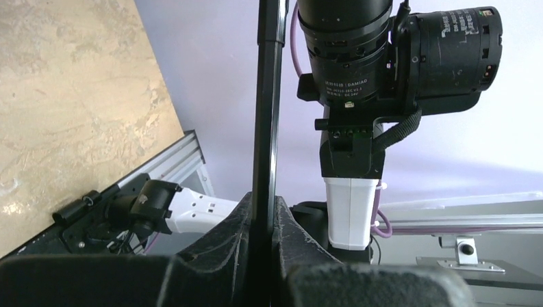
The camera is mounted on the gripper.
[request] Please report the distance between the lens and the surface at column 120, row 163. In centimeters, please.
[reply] Approx. 58.6 centimeters.
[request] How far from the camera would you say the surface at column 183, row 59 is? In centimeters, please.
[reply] Approx. 70.9 centimeters.
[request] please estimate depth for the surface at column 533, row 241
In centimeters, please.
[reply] Approx. 73.2 centimeters.
